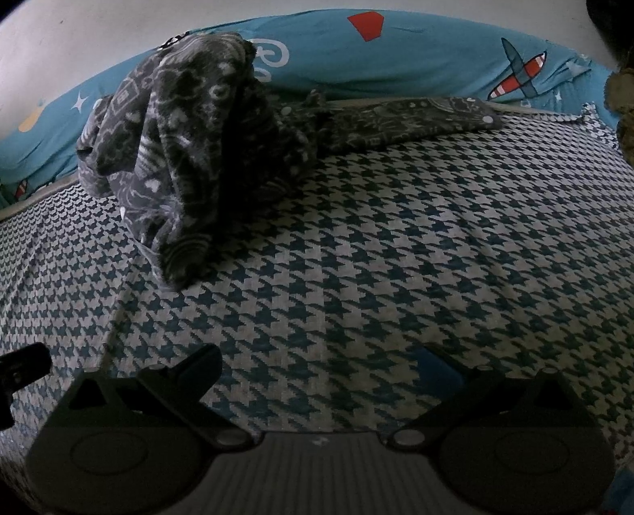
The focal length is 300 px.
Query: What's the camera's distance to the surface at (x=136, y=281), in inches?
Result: 9.5
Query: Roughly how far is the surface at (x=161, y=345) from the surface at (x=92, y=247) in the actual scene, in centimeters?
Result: 19.5
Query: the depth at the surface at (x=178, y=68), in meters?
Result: 0.155
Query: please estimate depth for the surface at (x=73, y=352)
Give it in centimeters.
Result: 19.6
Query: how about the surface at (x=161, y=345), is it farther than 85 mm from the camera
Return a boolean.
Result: true
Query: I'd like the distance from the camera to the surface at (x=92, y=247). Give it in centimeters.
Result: 28.8
